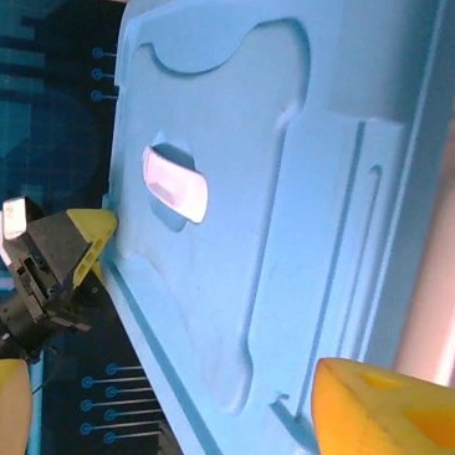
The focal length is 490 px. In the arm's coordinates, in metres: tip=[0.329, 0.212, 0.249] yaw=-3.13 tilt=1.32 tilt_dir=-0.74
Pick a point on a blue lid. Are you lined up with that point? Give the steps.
Blue lid: at (287, 73)
Going straight down, the gripper lands at: (417, 372)
Offset right in the picture ≈ -0.035 m
Offset up in the picture ≈ 0.096 m
Picture right, in the arm's axes = (cos(yaw), sin(yaw)) = (cos(-3.13), sin(-3.13)) = (-1.000, -0.012)
Picture up, in the arm's axes = (-sin(yaw), cos(yaw)) = (0.012, -1.000)
Move = offset right × picture right + offset up × picture up = -0.035 × (-1.000, -0.012) + 0.096 × (0.012, -1.000) = (0.036, -0.096) m
New position = tip + move = (0.329, 0.212) + (0.036, -0.096) = (0.365, 0.116) m
Distance to move = √(0.036² + (-0.096)²) = 0.103 m
Lined up (within 0.02 m)? 0.103 ≥ 0.02, so no
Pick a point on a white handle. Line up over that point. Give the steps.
White handle: at (177, 185)
Going straight down, the gripper lands at: (417, 372)
Offset right in the picture ≈ -0.144 m
Offset up in the picture ≈ 0.088 m
Picture right, in the arm's axes = (cos(yaw), sin(yaw)) = (cos(-3.13), sin(-3.13)) = (-1.000, -0.012)
Picture up, in the arm's axes = (-sin(yaw), cos(yaw)) = (0.012, -1.000)
Move = offset right × picture right + offset up × picture up = -0.144 × (-1.000, -0.012) + 0.088 × (0.012, -1.000) = (0.145, -0.086) m
New position = tip + move = (0.329, 0.212) + (0.145, -0.086) = (0.474, 0.126) m
Distance to move = √(0.145² + (-0.086)²) = 0.169 m
Already lined up (within 0.02 m)? 0.169 ≥ 0.02, so no
